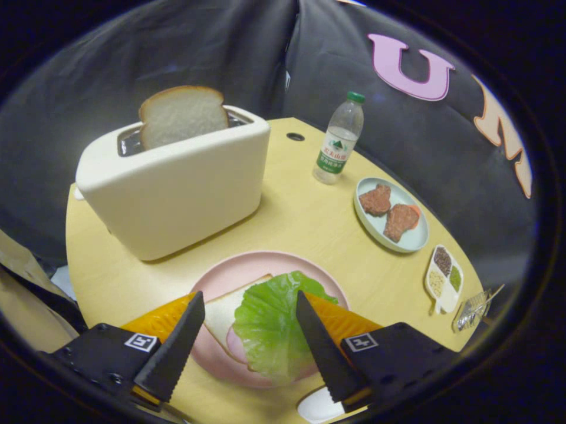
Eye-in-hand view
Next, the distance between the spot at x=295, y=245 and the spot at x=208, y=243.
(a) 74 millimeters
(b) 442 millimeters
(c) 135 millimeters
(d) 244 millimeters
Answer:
c
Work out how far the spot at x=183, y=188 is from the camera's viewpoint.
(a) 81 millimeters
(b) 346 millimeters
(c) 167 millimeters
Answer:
c
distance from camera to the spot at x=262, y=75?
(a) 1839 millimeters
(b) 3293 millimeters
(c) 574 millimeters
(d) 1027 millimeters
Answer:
c
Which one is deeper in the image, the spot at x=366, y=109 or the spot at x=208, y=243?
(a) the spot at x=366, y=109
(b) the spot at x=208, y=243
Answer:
a
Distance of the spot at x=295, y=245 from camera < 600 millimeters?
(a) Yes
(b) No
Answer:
a
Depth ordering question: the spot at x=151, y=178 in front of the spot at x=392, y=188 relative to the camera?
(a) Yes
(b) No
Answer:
a
